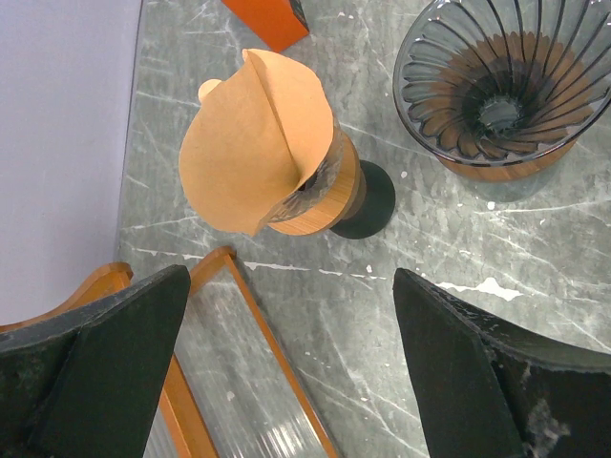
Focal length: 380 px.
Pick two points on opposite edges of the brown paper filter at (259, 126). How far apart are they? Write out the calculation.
True size ≈ 10.8 cm
Endpoints: (189, 200), (312, 72)
Size in pixels = √((312 − 189)² + (200 − 72)²) = 178 px
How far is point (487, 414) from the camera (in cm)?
7.8
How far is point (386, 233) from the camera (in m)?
0.418
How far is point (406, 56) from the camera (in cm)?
21.9
